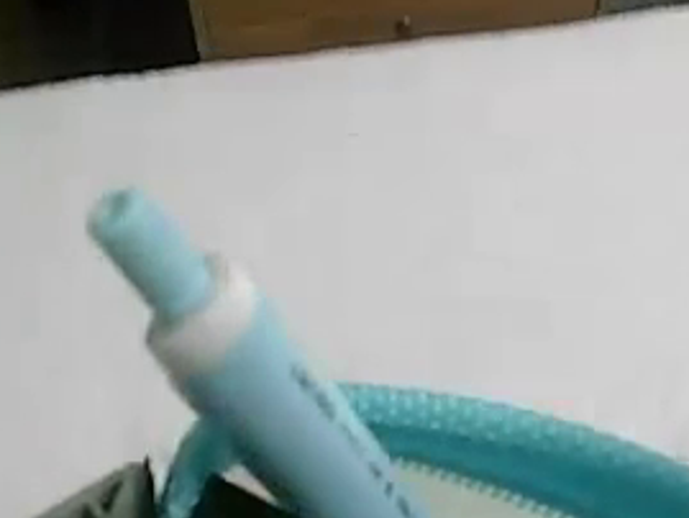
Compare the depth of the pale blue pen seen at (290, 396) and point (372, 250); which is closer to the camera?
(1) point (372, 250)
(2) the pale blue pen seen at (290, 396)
2

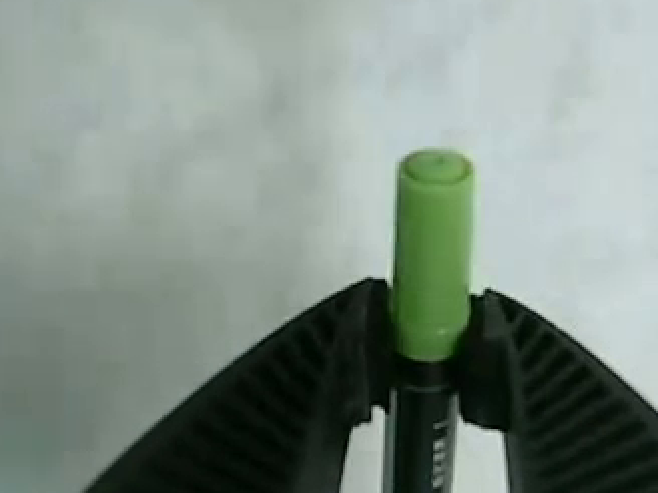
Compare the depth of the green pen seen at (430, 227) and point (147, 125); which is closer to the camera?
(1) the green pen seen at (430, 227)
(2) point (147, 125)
1

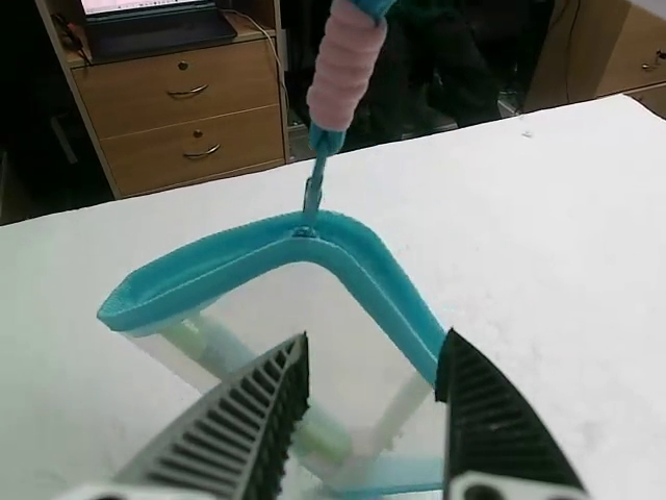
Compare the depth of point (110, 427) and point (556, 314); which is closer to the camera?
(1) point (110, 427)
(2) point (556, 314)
1

